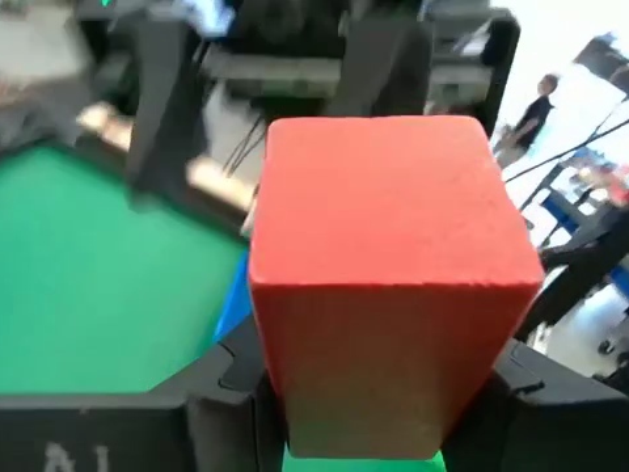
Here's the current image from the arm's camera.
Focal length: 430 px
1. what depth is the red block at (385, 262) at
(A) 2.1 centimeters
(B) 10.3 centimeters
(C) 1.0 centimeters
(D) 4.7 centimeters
(D) 4.7 centimeters
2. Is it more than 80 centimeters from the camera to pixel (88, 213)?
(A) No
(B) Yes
(A) No
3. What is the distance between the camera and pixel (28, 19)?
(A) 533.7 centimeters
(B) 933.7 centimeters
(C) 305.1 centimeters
(C) 305.1 centimeters
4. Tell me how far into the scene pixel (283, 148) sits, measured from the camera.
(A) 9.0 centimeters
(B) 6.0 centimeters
(B) 6.0 centimeters
